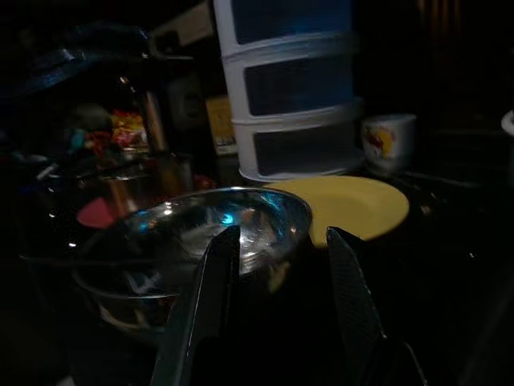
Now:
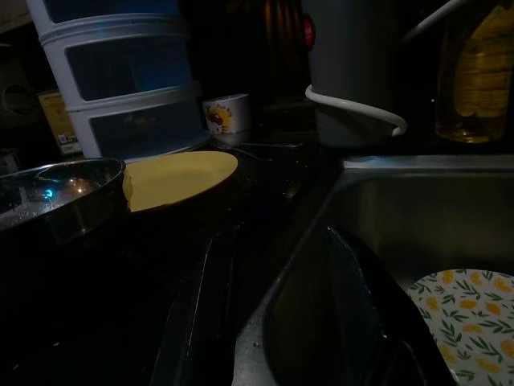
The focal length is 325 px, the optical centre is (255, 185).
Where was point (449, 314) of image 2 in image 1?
out of view
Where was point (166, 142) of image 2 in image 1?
[319, 160]
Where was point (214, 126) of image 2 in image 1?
[371, 148]
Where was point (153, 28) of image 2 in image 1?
[328, 48]
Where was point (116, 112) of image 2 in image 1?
[280, 130]
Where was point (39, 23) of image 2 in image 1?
[224, 44]
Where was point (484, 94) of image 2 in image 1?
out of view
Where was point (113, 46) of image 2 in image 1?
[286, 65]
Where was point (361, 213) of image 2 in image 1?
out of view
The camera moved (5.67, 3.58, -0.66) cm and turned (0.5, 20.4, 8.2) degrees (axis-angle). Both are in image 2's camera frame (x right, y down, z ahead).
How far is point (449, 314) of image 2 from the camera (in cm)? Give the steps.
Match in image 1: out of view, so can't triangulate
Depth ≈ 35.9 cm
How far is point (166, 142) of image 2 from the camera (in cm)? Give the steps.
Match in image 1: (319, 160)
Lens distortion: small
Corrected for the turn = (319, 160) rotated by (-0.5, -20.4, -8.2) degrees = (198, 162)
Parallax in x = 198 - 166 = 32 px
Pixels from centre = 198 - 255 = -57 px
Depth = (focal length * move right - pixels from centre * move ahead) / parallax = (325 * 5.67 - (-57) * (-0.66)) / 32 = (1842.75 - 37.62) / 32 = 1805.13 / 32 = 56.4 cm
